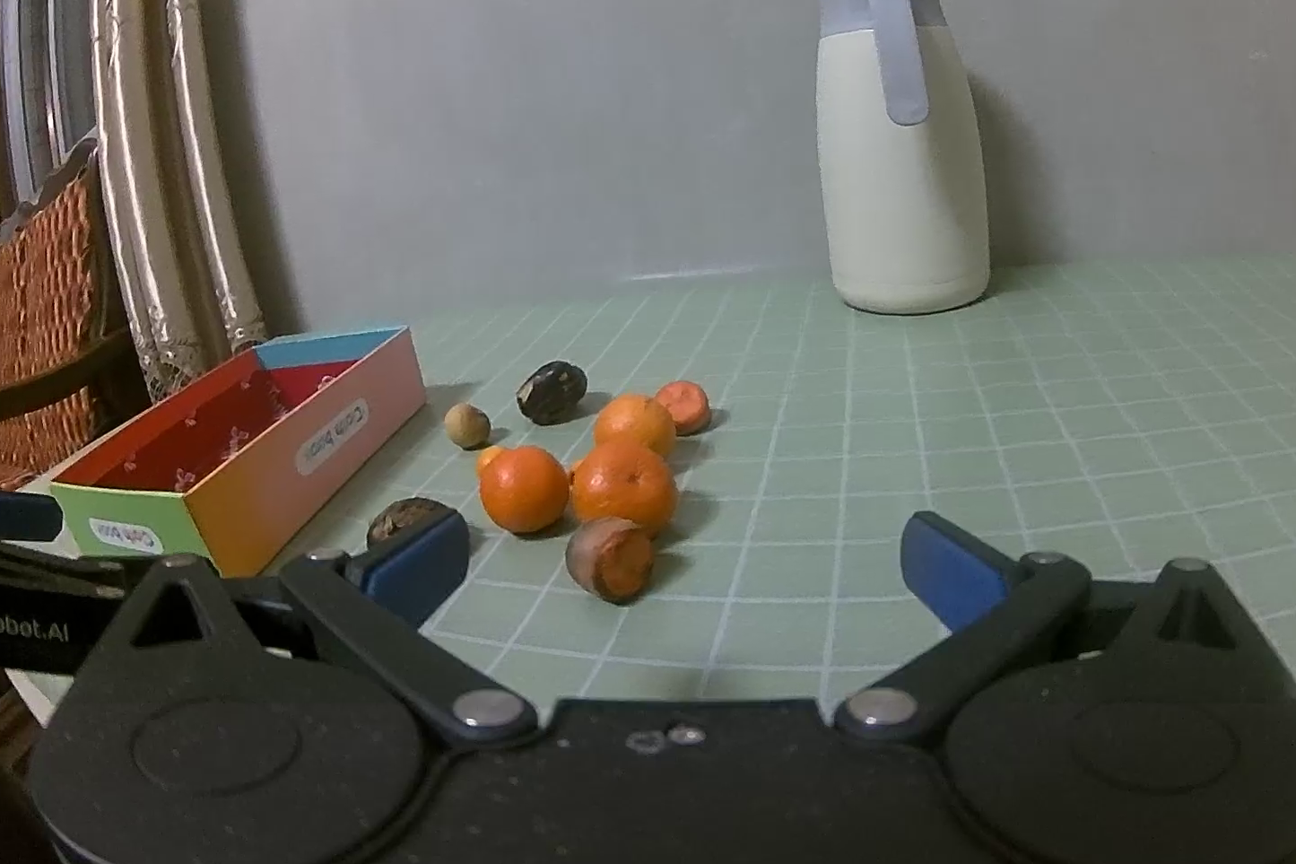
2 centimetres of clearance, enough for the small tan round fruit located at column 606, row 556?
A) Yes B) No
B

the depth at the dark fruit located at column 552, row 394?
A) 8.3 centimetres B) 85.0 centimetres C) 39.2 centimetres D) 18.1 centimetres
C

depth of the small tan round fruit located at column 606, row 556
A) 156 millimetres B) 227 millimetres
B

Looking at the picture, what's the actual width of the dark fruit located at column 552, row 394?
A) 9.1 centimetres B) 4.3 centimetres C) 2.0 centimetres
B

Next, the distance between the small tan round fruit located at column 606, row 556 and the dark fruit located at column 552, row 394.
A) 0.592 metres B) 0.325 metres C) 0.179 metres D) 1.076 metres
C

